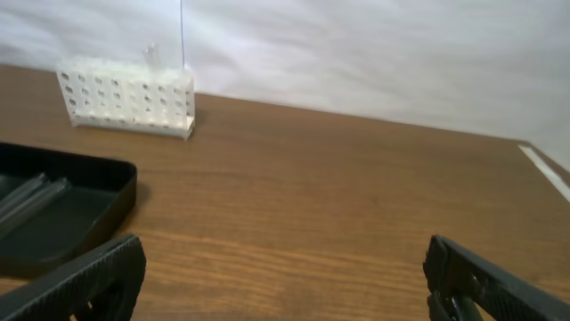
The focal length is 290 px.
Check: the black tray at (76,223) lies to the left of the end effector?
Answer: yes
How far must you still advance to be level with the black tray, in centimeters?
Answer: 13.0
